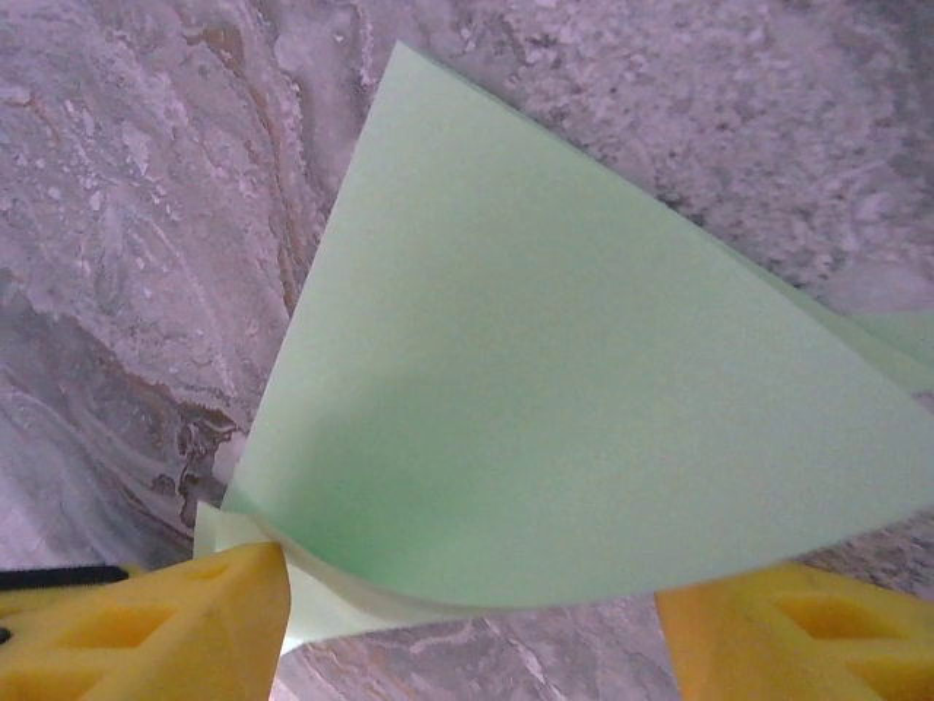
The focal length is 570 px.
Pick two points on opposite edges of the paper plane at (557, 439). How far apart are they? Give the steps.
True size ≈ 9.4 cm
Edge pixels: (290, 325), (813, 549)
Size in the image = √((813 − 290)² + (549 − 325)²) = 569 px
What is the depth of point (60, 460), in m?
0.174
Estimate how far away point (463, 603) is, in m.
0.101
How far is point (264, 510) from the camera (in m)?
0.110
